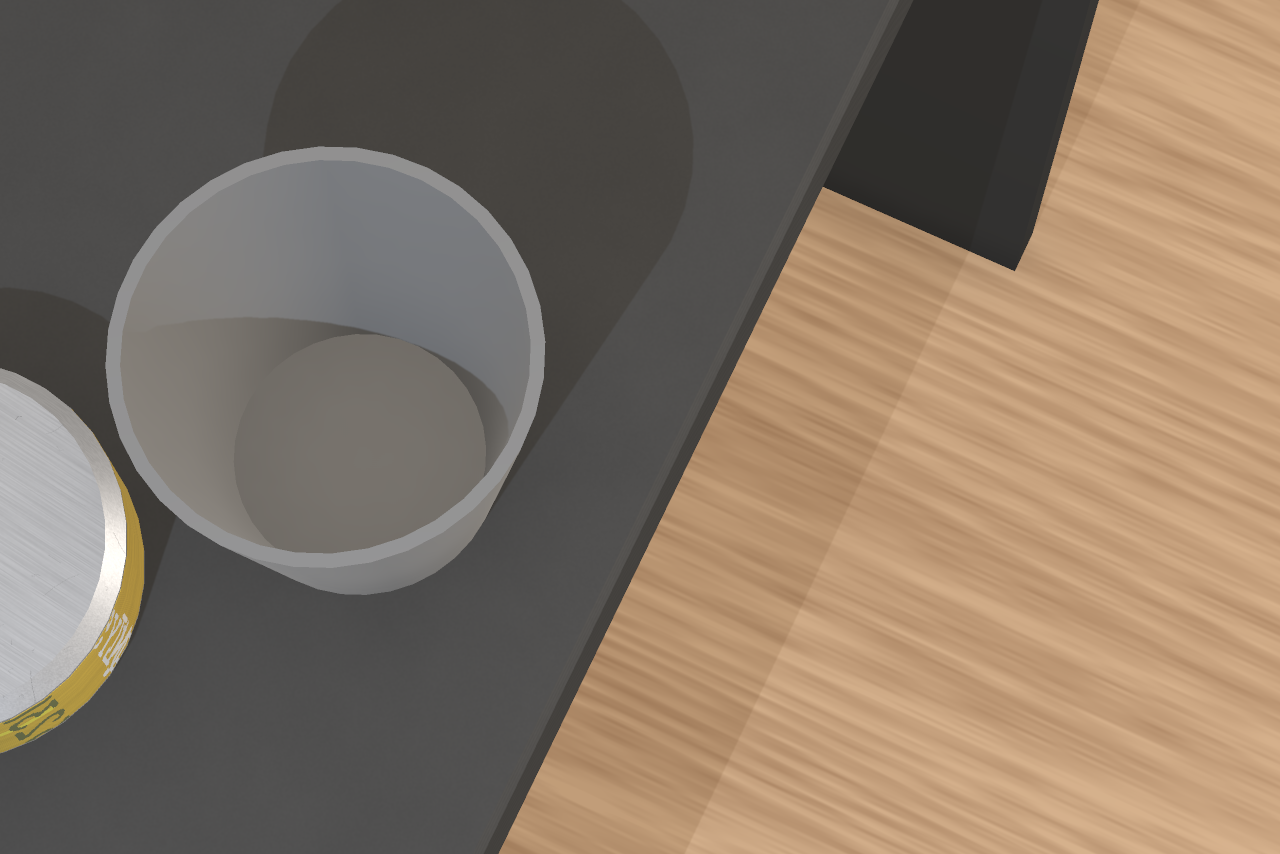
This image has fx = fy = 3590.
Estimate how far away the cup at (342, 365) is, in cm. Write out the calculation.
Actual size ≈ 9.0 cm
Opposite edges: (130, 266), (520, 448)
Size in the image = √((520 − 130)² + (448 − 266)²) = 430 px
Depth = focal length × actual size ÷ size in the image = 3590 × 9.0 ÷ 430 = 75.1 cm
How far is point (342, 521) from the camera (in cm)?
80.9
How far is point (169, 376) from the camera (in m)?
0.769
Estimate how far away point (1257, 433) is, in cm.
163.1
